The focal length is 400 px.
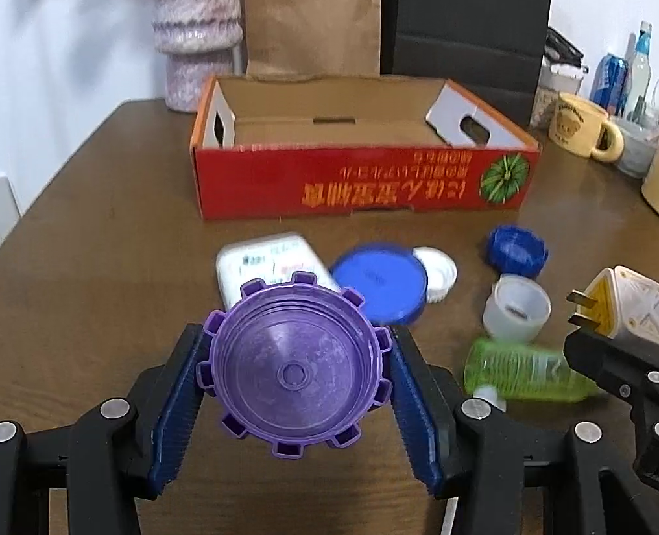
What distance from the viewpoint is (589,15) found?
1.786 feet

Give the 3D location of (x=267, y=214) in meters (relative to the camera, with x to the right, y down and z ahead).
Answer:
(-0.052, -0.045, 0.333)

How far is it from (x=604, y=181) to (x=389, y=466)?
514 mm

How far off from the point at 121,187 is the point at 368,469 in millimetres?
343

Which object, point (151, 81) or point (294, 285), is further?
point (151, 81)

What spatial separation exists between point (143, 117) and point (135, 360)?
16.85 inches

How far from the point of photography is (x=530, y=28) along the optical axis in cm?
46.8

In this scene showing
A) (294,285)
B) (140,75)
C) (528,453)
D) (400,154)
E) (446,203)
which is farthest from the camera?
(140,75)

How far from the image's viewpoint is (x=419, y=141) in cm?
48.7

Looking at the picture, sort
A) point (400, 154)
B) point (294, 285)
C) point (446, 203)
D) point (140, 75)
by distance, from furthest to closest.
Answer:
point (140, 75) > point (446, 203) > point (400, 154) > point (294, 285)

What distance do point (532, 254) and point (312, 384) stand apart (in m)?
0.269

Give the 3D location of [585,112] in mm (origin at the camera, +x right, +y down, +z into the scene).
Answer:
(399, -222, 487)

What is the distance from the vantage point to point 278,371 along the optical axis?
0.349 feet

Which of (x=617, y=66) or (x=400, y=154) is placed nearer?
(x=400, y=154)

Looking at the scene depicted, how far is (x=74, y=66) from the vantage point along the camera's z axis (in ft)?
1.728

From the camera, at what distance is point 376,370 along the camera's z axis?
104 mm

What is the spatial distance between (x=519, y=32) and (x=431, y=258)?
0.441 meters

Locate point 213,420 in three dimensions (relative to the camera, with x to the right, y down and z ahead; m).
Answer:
(-0.060, 0.083, 0.197)

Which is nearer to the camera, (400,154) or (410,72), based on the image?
(400,154)

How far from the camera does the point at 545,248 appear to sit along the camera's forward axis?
0.300m

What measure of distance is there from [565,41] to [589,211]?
0.378 metres

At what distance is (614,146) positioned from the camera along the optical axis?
18.90 inches

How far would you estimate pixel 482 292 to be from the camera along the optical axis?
0.944 ft
